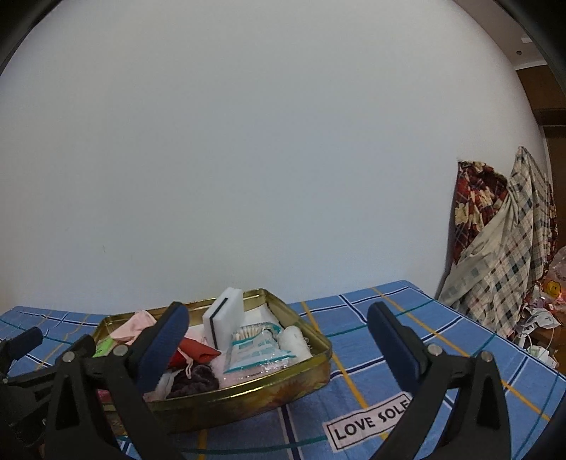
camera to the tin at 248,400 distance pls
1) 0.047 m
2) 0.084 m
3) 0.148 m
3
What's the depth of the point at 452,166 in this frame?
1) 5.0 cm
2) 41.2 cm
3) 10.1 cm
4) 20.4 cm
2
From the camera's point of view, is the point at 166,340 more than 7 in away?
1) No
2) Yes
1
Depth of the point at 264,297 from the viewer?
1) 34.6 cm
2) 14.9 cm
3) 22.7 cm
1
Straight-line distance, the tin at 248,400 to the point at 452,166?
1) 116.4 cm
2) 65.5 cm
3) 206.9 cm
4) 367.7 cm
2
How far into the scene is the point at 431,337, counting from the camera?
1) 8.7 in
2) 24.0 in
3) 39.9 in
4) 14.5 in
1
